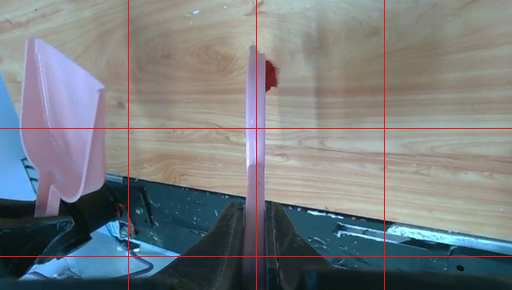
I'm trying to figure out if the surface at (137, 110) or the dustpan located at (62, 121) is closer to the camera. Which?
The dustpan located at (62, 121).
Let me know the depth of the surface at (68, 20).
0.506 meters.
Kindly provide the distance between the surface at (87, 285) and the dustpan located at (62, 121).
0.363 meters.
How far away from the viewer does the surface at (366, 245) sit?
0.361 meters.
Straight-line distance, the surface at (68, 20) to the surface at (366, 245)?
0.482 meters.
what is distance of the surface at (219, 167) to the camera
0.444 meters.
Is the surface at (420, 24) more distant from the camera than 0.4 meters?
No.
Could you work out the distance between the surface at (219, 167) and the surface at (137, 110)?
0.145 meters.
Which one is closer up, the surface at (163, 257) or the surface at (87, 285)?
The surface at (87, 285).
